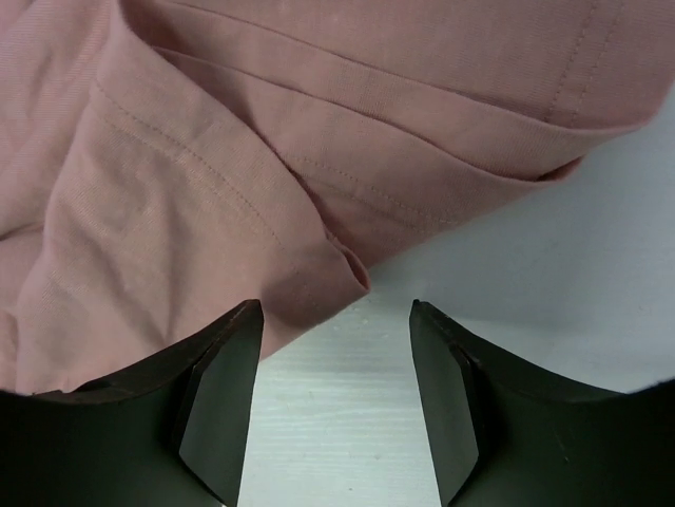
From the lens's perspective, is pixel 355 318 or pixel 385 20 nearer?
pixel 385 20

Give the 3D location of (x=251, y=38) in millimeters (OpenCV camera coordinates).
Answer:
(-26, -68, 131)

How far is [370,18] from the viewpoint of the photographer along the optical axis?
0.122m

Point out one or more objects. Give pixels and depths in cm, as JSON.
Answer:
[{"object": "shirt", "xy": [264, 180], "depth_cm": 13.6}]

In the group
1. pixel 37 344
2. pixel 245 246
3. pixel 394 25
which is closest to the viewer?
pixel 394 25

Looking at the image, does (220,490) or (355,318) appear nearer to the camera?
(220,490)

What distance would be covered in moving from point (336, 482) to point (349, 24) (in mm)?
200

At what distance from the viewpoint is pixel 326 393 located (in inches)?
7.21

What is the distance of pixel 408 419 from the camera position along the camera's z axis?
17.9 cm

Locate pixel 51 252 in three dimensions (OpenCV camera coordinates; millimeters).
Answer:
(-100, 0, 145)

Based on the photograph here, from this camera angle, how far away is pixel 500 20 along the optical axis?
11.5 centimetres

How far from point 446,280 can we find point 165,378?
0.103m

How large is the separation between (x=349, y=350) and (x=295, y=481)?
9.1 centimetres

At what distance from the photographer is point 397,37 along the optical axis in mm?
122

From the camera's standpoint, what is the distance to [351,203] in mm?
138

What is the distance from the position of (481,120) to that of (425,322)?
63 mm

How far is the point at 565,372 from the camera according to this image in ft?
0.503

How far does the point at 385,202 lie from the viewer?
135 millimetres
